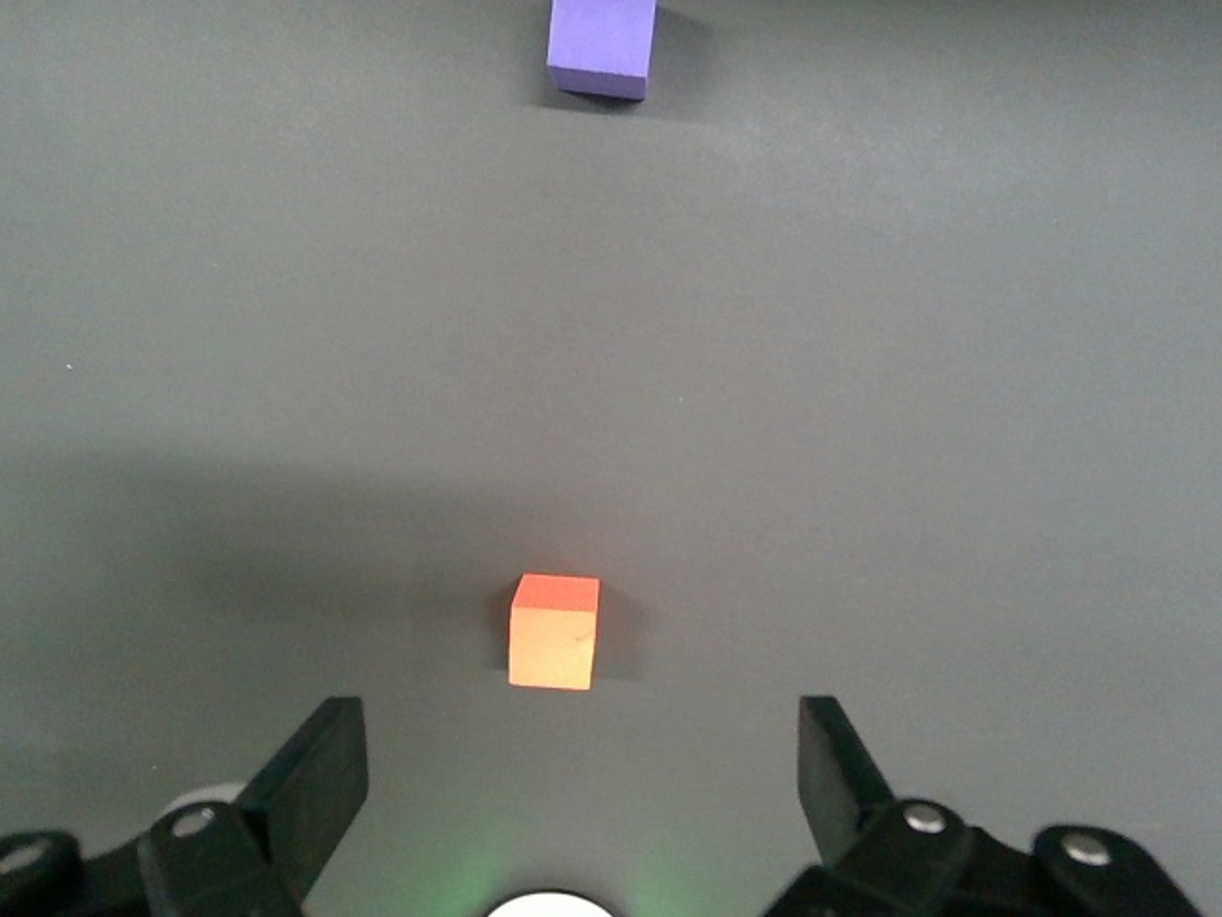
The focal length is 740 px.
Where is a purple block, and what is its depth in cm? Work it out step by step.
Pixel: (600, 42)
Opposite edges: (551, 42), (650, 50)
Size in the image = √((650 − 551)² + (50 − 42)²) = 99 px
True size ≈ 5.9 cm
Distance from the camera = focal length × true size ÷ size in the image = 740 × 5.9 ÷ 99 = 44.1 cm
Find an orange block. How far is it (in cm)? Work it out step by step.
Pixel: (554, 619)
Opposite edges: (548, 686), (557, 575)
Size in the image = √((557 − 548)² + (686 − 575)²) = 111 px
True size ≈ 8.3 cm
Distance from the camera = focal length × true size ÷ size in the image = 740 × 8.3 ÷ 111 = 55.3 cm
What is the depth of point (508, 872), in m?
0.65
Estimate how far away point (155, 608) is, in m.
0.59
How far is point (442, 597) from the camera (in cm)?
58.7
